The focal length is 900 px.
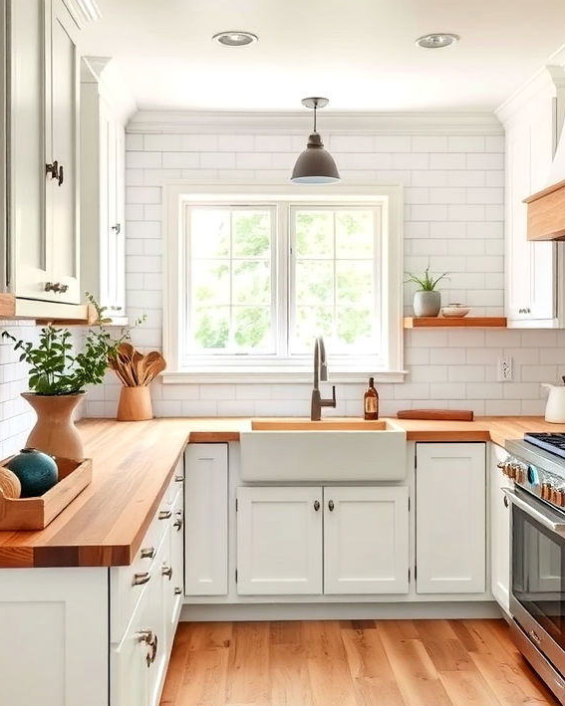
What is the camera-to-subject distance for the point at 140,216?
15.6 ft

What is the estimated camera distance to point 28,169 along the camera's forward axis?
8.03 feet

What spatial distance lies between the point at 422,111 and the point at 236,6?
171cm

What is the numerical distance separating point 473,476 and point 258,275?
1.61 meters

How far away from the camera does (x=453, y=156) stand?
4772 mm

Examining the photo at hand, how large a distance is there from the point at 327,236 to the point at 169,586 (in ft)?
7.55

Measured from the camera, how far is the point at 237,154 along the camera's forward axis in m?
4.76

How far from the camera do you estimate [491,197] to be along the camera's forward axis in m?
4.76

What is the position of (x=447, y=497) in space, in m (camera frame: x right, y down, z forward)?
(0.77, 0.67, 4.11)

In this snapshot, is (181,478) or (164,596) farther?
(181,478)

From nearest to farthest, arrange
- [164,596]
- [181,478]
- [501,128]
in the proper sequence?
[164,596] < [181,478] < [501,128]

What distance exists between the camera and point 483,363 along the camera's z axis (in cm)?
476

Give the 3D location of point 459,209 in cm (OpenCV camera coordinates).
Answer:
(95, -77, 478)

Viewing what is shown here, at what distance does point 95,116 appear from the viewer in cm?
386

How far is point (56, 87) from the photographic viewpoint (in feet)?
9.09

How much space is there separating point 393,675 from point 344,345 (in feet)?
6.37

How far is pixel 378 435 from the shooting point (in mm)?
4030

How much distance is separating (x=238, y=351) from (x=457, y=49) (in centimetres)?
196

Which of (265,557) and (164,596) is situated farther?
(265,557)

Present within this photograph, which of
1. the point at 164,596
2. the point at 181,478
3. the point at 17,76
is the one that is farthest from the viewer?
the point at 181,478

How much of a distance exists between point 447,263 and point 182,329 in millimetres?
1459

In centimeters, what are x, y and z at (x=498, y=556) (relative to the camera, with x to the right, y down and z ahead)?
(97, 92, 397)

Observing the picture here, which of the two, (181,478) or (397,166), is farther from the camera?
(397,166)
